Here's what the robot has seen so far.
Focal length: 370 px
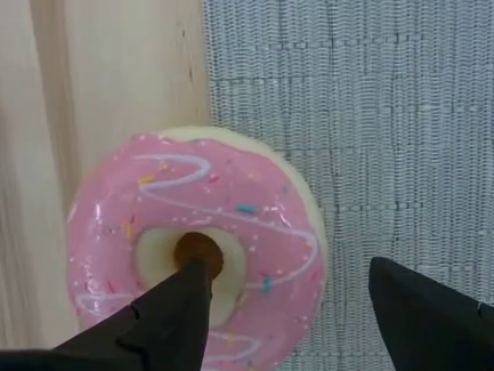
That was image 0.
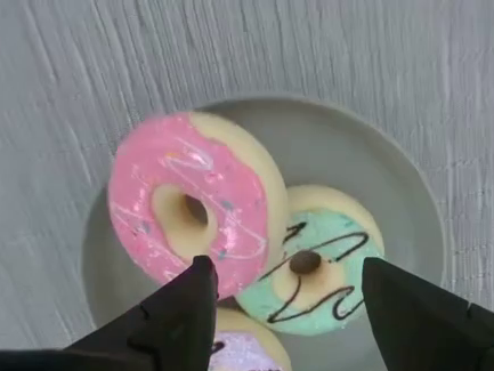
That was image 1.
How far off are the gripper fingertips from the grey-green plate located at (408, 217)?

12.9 cm from the fingertips.

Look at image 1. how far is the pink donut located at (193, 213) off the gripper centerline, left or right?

3.6 cm to the left, more or less.

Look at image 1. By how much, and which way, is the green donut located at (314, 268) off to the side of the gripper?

Just about 2.0 cm to the right.

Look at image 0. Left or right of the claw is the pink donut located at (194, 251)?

Left.

